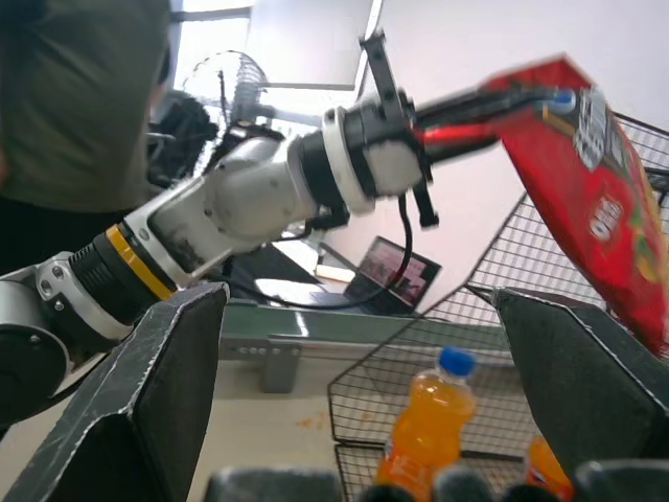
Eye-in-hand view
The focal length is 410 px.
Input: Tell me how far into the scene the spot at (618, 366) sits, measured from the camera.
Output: 65 mm
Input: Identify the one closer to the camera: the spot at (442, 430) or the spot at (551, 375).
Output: the spot at (551, 375)
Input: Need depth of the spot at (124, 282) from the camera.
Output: 242 mm
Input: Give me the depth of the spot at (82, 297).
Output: 238 mm
